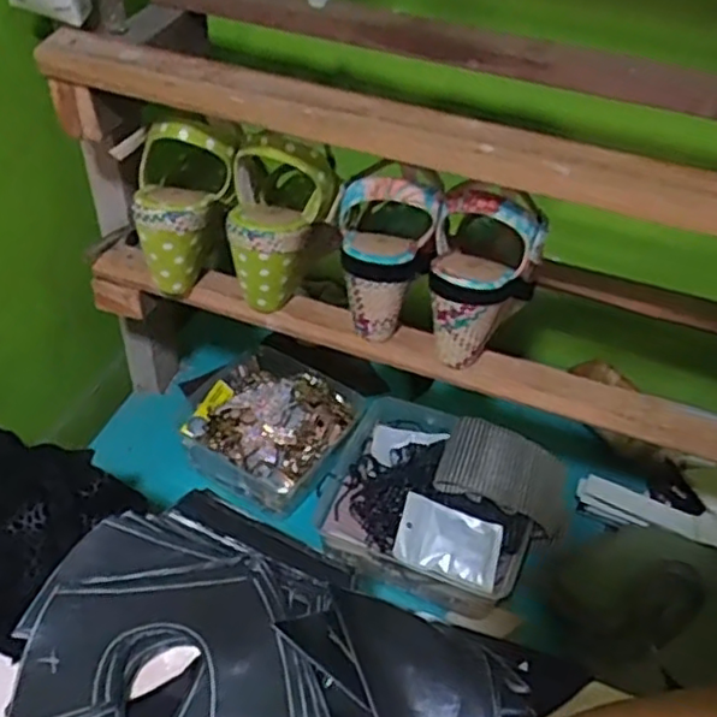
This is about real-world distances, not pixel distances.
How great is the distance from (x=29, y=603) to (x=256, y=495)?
0.262 m

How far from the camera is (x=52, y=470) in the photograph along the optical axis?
590 mm

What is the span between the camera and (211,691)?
509mm

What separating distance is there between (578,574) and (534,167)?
0.417m

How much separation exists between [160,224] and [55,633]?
12.21 inches

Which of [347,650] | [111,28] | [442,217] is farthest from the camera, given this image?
[111,28]

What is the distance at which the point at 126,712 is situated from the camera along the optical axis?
1.683ft

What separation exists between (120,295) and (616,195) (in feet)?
1.475

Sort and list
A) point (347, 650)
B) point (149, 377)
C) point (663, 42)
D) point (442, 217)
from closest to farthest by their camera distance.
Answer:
point (347, 650), point (442, 217), point (663, 42), point (149, 377)

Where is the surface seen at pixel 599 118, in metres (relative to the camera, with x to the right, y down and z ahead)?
(0.232, -0.231, 0.722)

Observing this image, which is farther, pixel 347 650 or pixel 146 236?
pixel 146 236

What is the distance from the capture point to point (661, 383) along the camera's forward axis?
3.177 feet

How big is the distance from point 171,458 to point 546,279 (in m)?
0.443

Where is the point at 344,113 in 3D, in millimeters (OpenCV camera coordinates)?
(-9, -166, 509)

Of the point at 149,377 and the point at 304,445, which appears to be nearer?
the point at 304,445

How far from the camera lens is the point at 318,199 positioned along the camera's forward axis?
60.0cm

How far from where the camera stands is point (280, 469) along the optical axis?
77.0 centimetres

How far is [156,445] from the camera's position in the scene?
2.771 feet

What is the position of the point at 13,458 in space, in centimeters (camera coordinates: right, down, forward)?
(-27.4, 8.0, 59.6)

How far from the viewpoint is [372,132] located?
500 mm

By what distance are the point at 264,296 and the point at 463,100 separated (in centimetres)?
34.7

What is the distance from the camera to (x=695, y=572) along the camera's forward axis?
72.7 cm

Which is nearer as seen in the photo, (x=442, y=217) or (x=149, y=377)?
(x=442, y=217)
